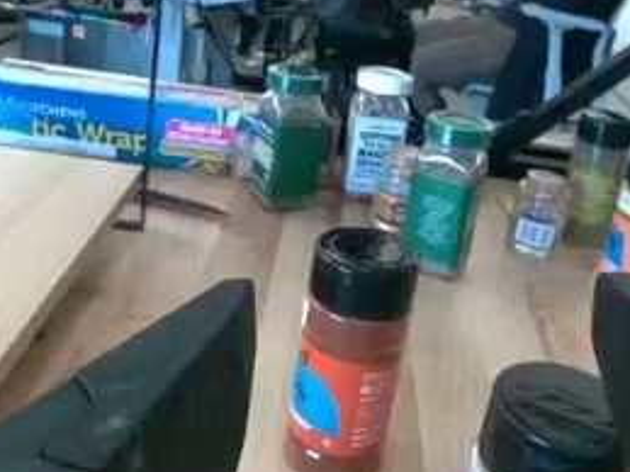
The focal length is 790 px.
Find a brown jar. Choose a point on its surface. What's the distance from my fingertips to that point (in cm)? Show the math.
Where the fingertips would meet: at (418, 311), depth ≈ 11.0 cm
Brown jar: at (366, 263), depth ≈ 30.7 cm
Ahead = object depth − fingertip depth = 30.7 − 11.0 = 19.7 cm
Right of the fingertips ≈ -0.2 cm
Down from the fingertips ≈ 1.6 cm
Straight-line distance = √(ahead² + right² + down²) = √(19.7² + (-0.2)² + 1.6²) = 19.8 cm
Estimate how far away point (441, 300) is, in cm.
51.7
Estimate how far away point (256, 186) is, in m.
0.63
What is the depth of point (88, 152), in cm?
65.6
